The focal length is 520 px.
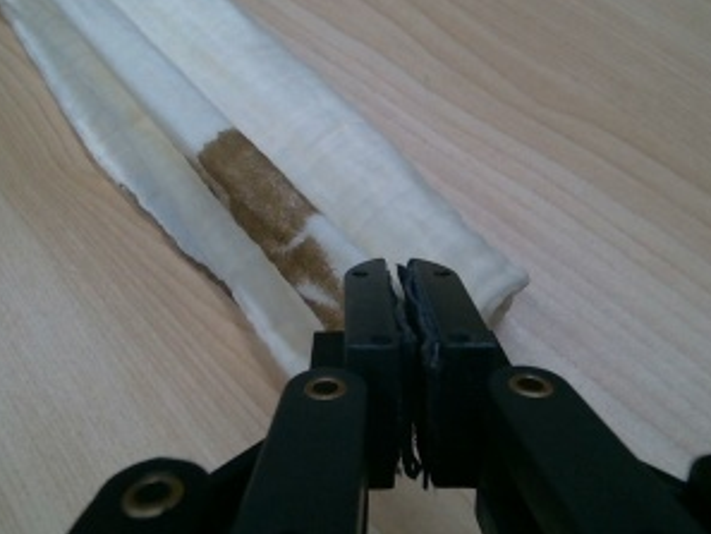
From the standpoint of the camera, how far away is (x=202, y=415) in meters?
0.138

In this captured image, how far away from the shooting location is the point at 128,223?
0.166 meters

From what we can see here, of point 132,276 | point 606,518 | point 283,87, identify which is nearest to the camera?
point 606,518

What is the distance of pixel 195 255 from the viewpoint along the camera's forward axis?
0.520 feet

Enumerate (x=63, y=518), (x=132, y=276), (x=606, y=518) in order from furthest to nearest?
1. (x=132, y=276)
2. (x=63, y=518)
3. (x=606, y=518)

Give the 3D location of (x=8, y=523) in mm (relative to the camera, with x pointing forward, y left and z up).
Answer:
(128, 86, -64)

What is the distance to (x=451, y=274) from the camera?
0.317 ft

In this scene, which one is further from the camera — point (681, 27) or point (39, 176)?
point (681, 27)

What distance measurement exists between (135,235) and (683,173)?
17.7cm

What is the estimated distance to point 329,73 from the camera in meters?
0.193

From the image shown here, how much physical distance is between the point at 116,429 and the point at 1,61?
0.528ft

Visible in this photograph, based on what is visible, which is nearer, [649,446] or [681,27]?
[649,446]

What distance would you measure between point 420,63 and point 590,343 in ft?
0.384

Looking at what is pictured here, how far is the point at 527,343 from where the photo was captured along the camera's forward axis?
14.3 cm

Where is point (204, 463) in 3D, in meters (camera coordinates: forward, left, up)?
(0.132, 0.038, -0.050)

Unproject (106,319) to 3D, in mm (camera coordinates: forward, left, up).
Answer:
(152, 73, -15)

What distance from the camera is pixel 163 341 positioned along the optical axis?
0.486 ft

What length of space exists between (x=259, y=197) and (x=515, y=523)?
119mm

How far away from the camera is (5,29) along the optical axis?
8.34 inches

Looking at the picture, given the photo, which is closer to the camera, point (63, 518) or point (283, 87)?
point (63, 518)

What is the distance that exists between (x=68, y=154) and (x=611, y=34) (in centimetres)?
20.5

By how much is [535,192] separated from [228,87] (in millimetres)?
112

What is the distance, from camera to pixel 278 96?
18.2 cm
